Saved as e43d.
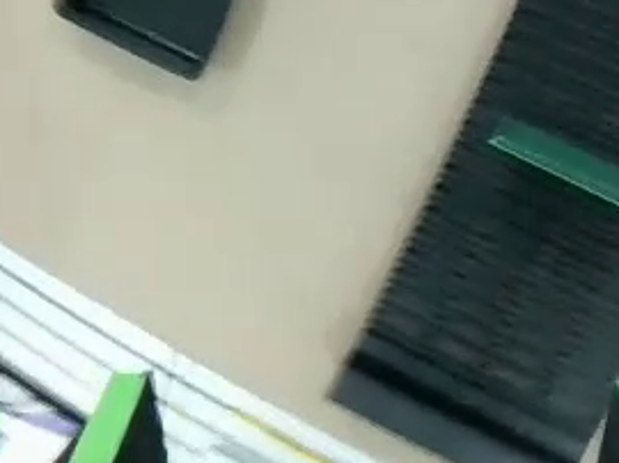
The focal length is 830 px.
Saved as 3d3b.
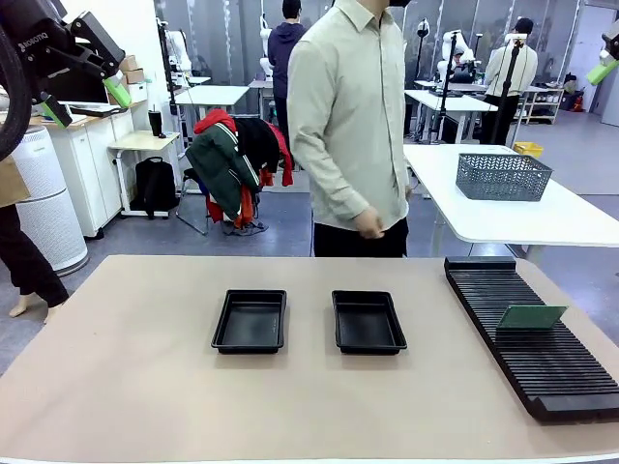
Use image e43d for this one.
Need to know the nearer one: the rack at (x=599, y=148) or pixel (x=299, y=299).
rack at (x=599, y=148)
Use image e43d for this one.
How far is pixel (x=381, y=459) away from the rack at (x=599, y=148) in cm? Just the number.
27.7
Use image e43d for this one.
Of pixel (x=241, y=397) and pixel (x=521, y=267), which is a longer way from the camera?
pixel (x=241, y=397)
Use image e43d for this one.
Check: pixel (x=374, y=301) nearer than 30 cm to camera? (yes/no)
No
